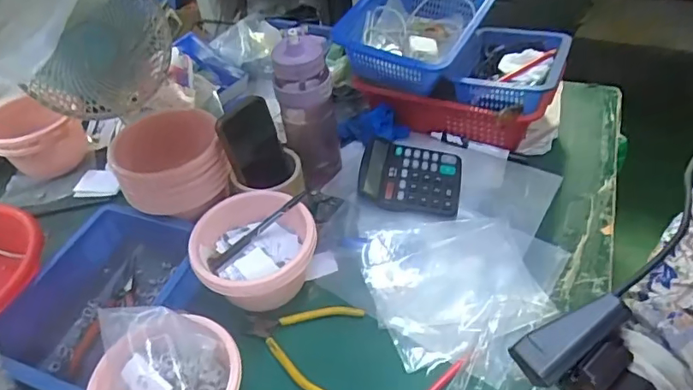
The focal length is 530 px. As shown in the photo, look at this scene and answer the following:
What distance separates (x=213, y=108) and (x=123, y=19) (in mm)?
253

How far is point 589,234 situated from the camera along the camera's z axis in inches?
28.89

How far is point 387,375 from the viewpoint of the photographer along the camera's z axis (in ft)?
1.98

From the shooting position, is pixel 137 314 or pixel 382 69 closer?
pixel 137 314

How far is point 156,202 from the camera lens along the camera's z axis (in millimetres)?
710

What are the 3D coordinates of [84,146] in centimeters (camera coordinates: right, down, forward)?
(-46.0, -8.5, 92.3)

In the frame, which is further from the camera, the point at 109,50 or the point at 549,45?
the point at 549,45

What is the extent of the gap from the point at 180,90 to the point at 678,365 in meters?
0.83

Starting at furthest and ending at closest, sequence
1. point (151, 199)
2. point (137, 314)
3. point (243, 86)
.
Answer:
1. point (243, 86)
2. point (151, 199)
3. point (137, 314)

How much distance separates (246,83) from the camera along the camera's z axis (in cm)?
100.8

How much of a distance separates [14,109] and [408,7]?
2.334 ft

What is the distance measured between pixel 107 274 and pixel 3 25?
0.55 meters

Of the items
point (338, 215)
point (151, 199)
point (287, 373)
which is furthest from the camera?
point (338, 215)

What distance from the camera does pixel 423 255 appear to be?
0.72 meters

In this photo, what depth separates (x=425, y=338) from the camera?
0.63 meters

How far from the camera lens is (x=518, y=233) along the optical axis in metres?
0.74

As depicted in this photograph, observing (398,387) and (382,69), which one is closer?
(398,387)

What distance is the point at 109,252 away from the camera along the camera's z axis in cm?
76.2

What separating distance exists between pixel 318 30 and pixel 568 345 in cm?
92.3

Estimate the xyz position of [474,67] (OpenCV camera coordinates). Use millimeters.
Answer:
(224, -224, 920)

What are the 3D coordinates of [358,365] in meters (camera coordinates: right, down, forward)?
(0.014, 0.199, 0.614)

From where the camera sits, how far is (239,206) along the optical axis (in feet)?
2.31

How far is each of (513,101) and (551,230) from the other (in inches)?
7.76
